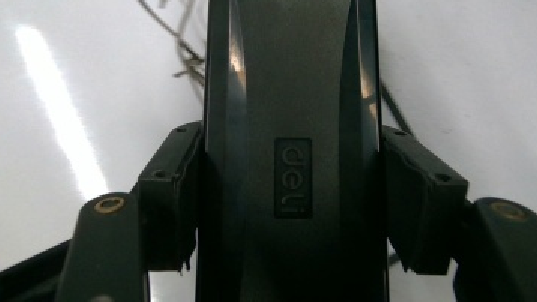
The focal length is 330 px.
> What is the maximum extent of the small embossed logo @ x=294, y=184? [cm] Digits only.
1.8
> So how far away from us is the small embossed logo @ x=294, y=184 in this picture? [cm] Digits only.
7.4
